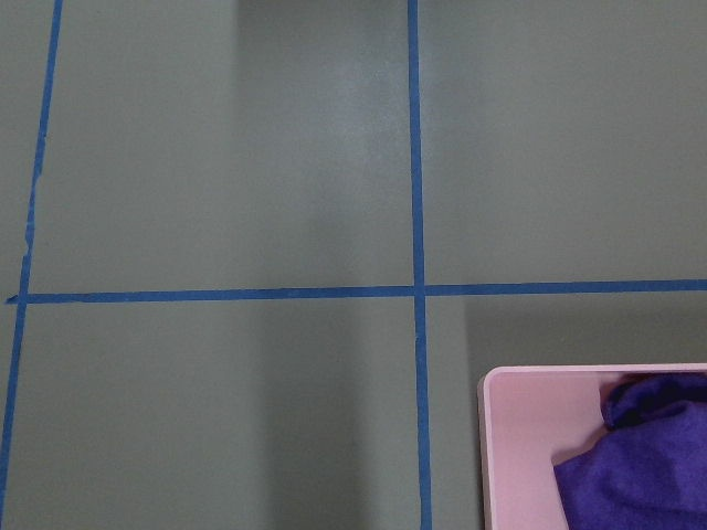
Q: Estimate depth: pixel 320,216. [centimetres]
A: 50.6 cm
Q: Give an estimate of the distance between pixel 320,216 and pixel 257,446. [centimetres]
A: 22.5 cm
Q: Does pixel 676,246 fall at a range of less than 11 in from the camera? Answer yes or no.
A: no
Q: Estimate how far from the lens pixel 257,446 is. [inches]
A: 18.5 in
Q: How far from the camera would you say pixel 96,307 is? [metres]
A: 0.512 m
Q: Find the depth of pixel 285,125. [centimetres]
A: 52.8 cm
